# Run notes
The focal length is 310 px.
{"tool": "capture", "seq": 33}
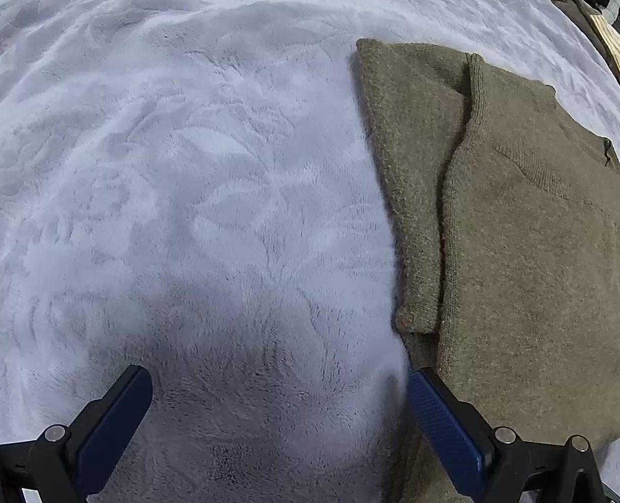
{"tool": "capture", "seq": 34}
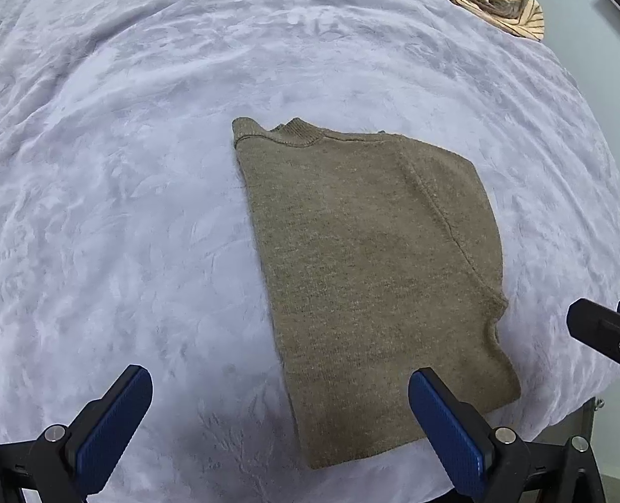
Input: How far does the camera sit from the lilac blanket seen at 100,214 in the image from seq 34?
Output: The lilac blanket seen at 100,214 in the image from seq 34 appears at a camera distance of 25.5 cm.
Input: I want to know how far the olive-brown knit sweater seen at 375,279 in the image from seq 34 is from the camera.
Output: The depth at the olive-brown knit sweater seen at 375,279 in the image from seq 34 is 24.2 cm.
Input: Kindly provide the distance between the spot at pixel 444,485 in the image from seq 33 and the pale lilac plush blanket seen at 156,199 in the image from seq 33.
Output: The spot at pixel 444,485 in the image from seq 33 and the pale lilac plush blanket seen at 156,199 in the image from seq 33 are 18.3 cm apart.
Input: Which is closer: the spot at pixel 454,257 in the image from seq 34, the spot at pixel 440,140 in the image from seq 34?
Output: Comparing the spot at pixel 454,257 in the image from seq 34 with the spot at pixel 440,140 in the image from seq 34, the nearer to the camera is the spot at pixel 454,257 in the image from seq 34.
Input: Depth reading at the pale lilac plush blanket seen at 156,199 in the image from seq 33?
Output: Judging by eye, the pale lilac plush blanket seen at 156,199 in the image from seq 33 is 12.1 cm from the camera.
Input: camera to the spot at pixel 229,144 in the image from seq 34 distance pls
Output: The spot at pixel 229,144 in the image from seq 34 appears at a camera distance of 29.0 cm.
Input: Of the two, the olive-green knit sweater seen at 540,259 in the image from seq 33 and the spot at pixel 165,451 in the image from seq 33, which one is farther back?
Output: Out of the olive-green knit sweater seen at 540,259 in the image from seq 33 and the spot at pixel 165,451 in the image from seq 33, the one further from the camera is the olive-green knit sweater seen at 540,259 in the image from seq 33.
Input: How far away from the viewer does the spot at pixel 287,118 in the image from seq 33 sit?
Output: The distance between the lens and the spot at pixel 287,118 in the image from seq 33 is 14.3 cm.
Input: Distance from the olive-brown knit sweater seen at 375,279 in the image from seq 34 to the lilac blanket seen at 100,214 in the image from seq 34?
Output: The distance separating the lilac blanket seen at 100,214 in the image from seq 34 and the olive-brown knit sweater seen at 375,279 in the image from seq 34 is roughly 26.5 cm.
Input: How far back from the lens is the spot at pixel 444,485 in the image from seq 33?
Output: From the lens, the spot at pixel 444,485 in the image from seq 33 is about 9.9 cm away.
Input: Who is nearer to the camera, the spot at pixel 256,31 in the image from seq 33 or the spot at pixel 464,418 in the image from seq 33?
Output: For the spot at pixel 256,31 in the image from seq 33 versus the spot at pixel 464,418 in the image from seq 33, closer to the camera is the spot at pixel 464,418 in the image from seq 33.
